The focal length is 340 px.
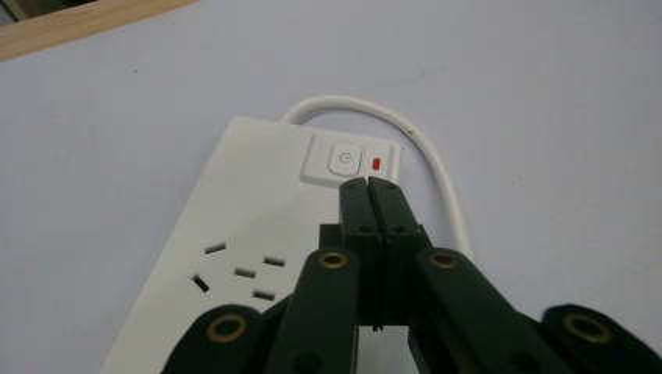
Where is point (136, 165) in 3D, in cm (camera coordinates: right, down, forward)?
(-10.4, -1.1, 18.1)

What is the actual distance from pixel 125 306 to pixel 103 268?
0.072ft

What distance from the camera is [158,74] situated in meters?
0.224

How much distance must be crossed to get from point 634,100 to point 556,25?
88mm

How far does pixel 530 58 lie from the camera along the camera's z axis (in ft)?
0.783

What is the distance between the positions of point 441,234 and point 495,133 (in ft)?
0.259

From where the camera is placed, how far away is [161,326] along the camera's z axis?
0.369ft

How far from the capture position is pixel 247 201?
0.140 m

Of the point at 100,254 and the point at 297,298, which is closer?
the point at 297,298

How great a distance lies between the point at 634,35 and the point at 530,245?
223 mm

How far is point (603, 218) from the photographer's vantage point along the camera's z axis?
0.545ft

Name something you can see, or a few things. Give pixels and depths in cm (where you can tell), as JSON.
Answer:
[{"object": "round white cable", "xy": [436, 167]}, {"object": "power button", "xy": [345, 159], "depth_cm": 15.1}]

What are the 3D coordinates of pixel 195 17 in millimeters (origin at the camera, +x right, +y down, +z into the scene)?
(-105, -132, 262)

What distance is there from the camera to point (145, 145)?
189 millimetres

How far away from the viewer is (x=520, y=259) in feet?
0.504

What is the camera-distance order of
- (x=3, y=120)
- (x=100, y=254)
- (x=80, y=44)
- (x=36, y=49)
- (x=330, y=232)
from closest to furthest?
(x=330, y=232) → (x=100, y=254) → (x=3, y=120) → (x=80, y=44) → (x=36, y=49)

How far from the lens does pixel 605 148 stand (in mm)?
192

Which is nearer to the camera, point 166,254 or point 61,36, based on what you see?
point 166,254
